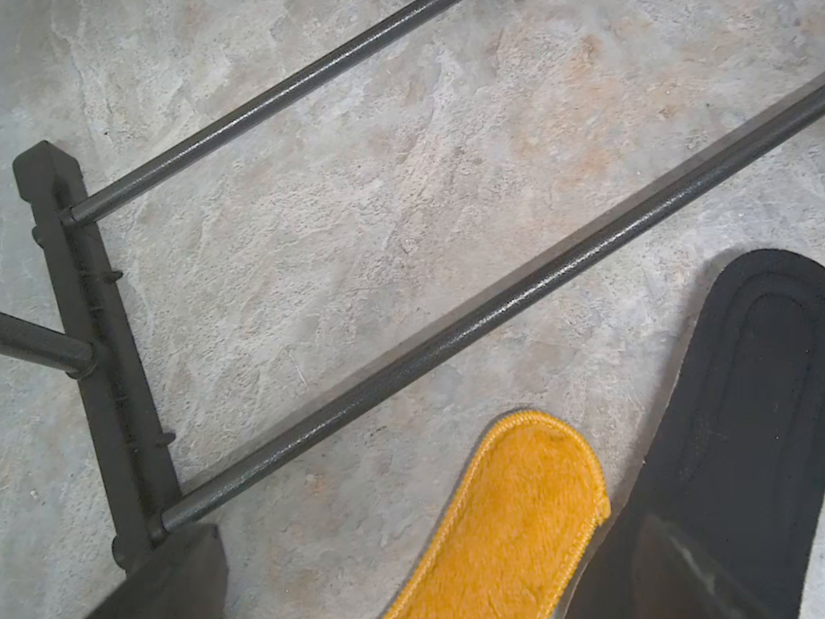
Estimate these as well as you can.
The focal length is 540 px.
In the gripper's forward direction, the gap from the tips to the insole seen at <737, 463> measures 102mm.
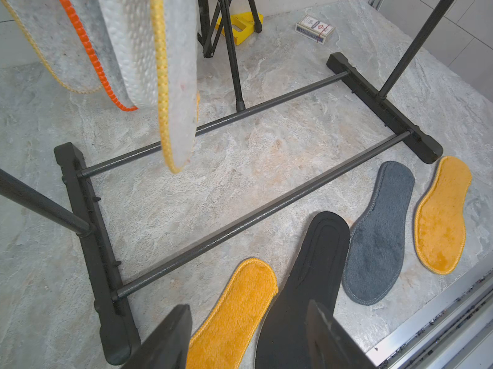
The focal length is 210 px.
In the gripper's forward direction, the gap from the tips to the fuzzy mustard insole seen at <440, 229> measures 212mm.
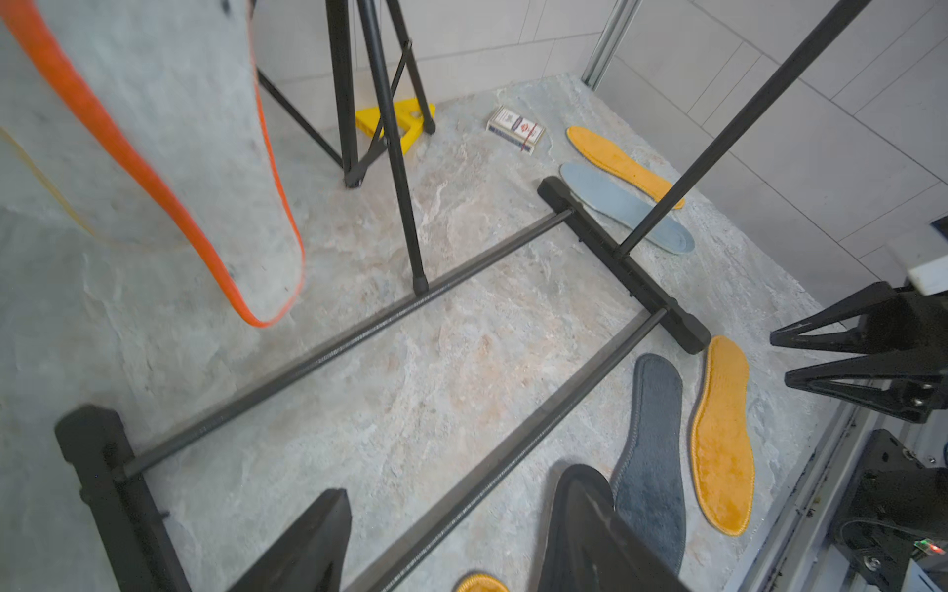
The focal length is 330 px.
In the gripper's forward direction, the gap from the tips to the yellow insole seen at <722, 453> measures 210mm.
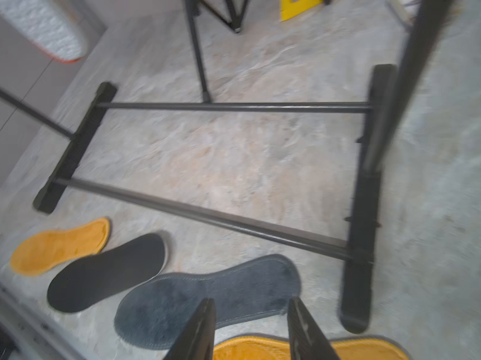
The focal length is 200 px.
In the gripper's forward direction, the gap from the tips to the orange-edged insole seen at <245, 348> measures 68mm.
